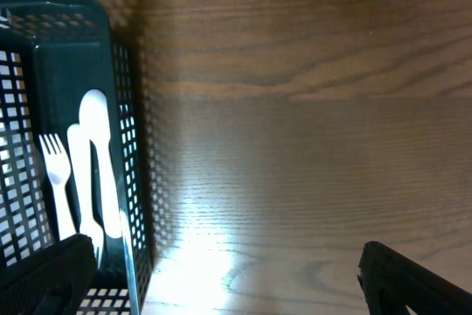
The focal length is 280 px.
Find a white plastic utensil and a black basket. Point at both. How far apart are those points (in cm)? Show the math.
White plastic utensil: at (93, 115), depth ≈ 28.3 cm
Black basket: at (36, 52), depth ≈ 27.6 cm
Difference across the image ≈ 8.1 cm
Depth difference = 28.3 - 27.6 = 0.7 cm
Total distance = √(difference across the image² + depth difference²) = √(8.1² + 0.7²) = 8.1 cm
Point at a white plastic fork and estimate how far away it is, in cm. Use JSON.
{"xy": [55, 156], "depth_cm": 29.3}
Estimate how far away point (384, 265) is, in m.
0.080
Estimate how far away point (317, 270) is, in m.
0.323
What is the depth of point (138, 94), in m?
0.288
